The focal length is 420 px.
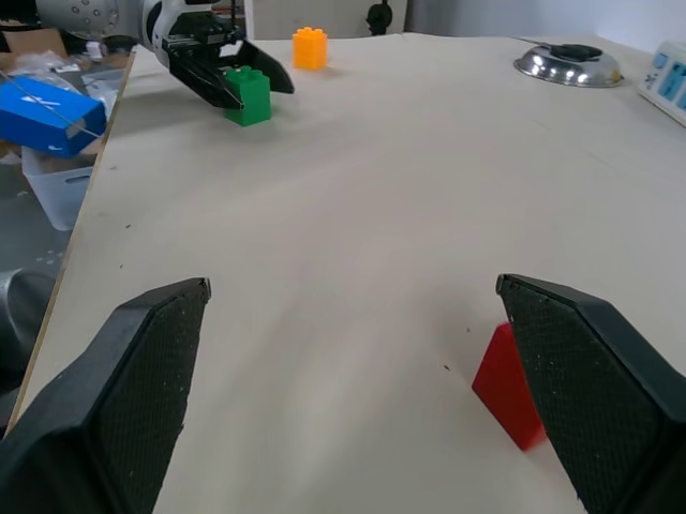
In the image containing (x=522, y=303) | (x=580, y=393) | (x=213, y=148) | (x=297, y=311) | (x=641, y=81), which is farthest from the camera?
(x=641, y=81)

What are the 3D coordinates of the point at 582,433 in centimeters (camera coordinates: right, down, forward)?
(4.2, 3.0, 7.0)

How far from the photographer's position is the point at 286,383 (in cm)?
18.3

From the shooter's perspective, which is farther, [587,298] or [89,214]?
[89,214]

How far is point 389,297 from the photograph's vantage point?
0.225 metres

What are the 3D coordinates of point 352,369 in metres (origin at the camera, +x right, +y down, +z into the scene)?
(0.007, 0.051, 0.189)

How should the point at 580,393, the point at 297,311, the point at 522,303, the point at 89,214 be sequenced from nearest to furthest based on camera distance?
the point at 580,393
the point at 522,303
the point at 297,311
the point at 89,214

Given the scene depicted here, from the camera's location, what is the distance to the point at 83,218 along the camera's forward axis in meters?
0.280

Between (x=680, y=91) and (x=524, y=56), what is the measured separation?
212 millimetres

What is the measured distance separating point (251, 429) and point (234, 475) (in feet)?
0.061

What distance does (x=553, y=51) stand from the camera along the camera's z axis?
1.866 ft

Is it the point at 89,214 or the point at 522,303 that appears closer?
the point at 522,303

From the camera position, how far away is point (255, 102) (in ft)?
1.257

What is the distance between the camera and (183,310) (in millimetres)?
86

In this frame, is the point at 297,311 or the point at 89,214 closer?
the point at 297,311

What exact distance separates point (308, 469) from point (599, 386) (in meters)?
0.117

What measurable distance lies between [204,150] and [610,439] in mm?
363

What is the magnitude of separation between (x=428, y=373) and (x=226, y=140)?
0.937 feet

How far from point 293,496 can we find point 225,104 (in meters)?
0.332

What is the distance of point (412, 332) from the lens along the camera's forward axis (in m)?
0.206

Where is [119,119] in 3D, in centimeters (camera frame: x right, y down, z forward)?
(-21.4, -13.6, 41.6)

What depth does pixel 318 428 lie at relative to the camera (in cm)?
16.7

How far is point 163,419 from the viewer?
0.073m
